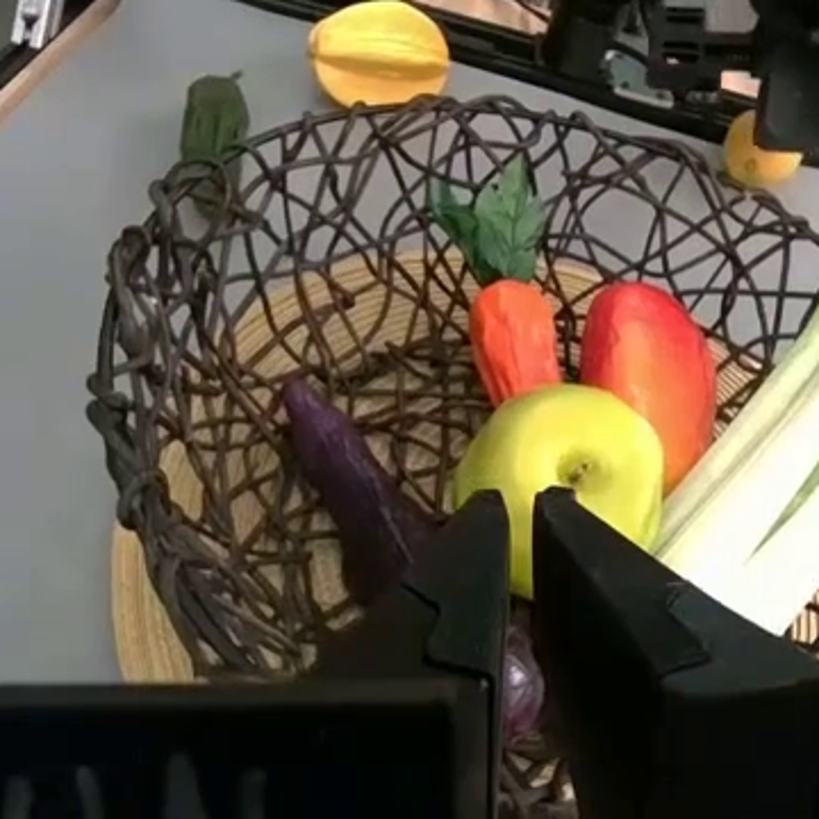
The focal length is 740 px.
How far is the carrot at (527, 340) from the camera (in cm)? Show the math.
True size: about 3.7 cm
Edges: (474, 347), (556, 337)
Apparent size = sqrt((556 - 474)^2 + (347 - 337)^2) = 83 px
Depth = focal length * true size / apparent size = 740 * 3.7 / 83 = 33.0 cm
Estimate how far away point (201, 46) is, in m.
0.511
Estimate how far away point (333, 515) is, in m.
0.284
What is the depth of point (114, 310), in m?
0.207
